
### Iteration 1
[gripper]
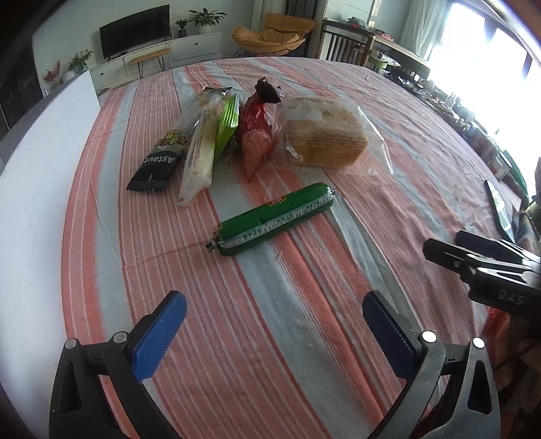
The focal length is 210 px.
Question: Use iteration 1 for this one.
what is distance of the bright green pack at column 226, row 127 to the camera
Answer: about 0.141 m


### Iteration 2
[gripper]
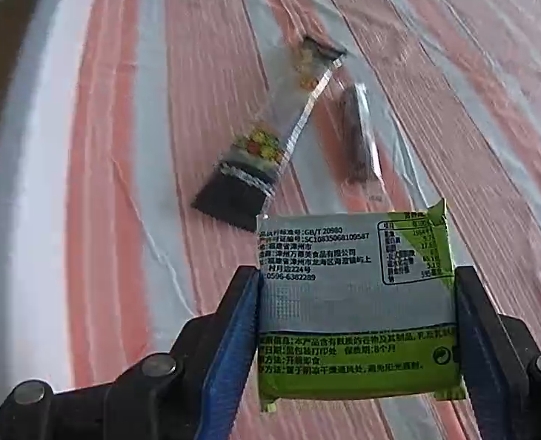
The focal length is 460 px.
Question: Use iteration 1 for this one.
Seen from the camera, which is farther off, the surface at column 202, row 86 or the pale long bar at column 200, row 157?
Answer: the surface at column 202, row 86

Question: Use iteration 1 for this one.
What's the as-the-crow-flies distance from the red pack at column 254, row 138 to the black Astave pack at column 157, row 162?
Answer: about 0.093 m

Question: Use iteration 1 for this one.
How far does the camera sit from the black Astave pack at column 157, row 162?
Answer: about 0.162 m

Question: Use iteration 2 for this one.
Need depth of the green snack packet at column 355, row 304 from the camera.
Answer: about 0.108 m

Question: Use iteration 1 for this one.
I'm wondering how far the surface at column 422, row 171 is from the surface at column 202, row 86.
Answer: about 0.372 m

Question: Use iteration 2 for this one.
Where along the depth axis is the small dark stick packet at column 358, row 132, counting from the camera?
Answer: about 0.339 m

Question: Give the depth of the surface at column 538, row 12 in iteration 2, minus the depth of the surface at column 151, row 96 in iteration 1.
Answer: 0.362 m

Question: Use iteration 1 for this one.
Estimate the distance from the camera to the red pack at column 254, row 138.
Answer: about 0.154 m

